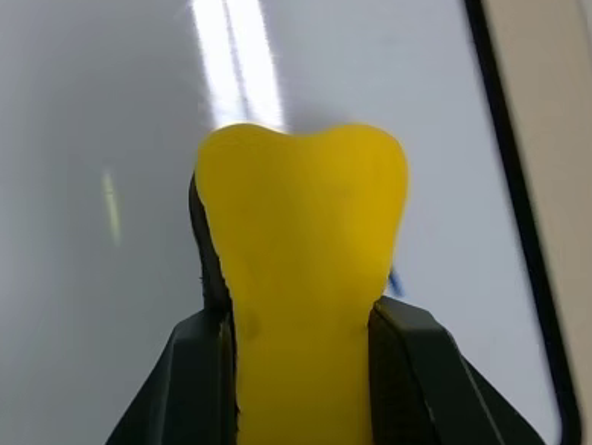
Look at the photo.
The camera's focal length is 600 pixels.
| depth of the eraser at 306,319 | 92 millimeters |
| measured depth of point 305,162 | 96 millimeters |
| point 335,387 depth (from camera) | 90 millimeters |
